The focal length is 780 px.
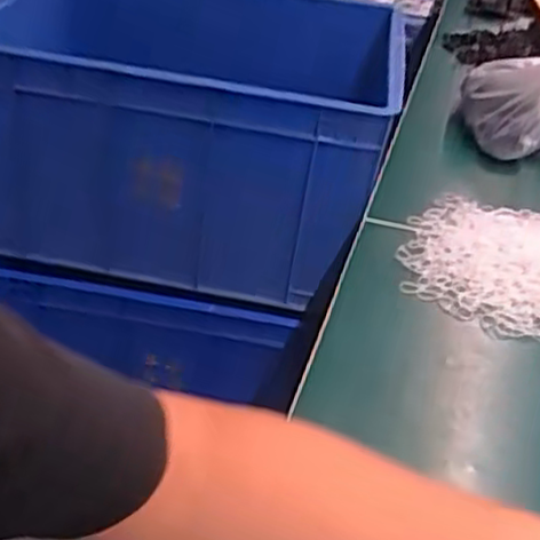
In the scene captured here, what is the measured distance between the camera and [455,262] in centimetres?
84.8

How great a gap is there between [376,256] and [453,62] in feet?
2.345

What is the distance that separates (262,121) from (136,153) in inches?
6.57

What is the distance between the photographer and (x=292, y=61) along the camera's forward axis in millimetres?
1365

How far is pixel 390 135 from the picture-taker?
0.922m

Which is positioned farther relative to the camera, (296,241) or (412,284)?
(296,241)

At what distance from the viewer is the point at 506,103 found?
1094 millimetres

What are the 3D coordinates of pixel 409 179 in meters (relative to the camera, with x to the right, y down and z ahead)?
(0.200, -0.125, 1.202)

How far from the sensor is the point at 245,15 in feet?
4.326

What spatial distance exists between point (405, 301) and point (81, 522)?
523mm

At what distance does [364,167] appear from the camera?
3.091 ft

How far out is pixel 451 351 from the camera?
2.348 feet

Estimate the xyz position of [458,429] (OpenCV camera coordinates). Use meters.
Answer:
(0.153, 0.132, 0.637)

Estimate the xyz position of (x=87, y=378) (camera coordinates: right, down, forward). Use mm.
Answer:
(-85, 51, 353)

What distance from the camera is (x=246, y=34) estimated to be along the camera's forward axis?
1346 mm

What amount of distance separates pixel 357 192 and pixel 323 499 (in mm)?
631

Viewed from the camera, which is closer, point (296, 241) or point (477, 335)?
point (477, 335)

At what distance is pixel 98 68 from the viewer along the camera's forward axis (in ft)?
3.038

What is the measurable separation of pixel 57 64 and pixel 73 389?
2.208 ft

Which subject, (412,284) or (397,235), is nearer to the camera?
(412,284)

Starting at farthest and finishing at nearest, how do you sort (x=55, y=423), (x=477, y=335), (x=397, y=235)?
(x=397, y=235)
(x=477, y=335)
(x=55, y=423)

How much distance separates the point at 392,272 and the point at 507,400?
0.217 m

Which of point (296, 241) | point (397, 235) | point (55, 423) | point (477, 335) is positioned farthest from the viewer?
point (296, 241)
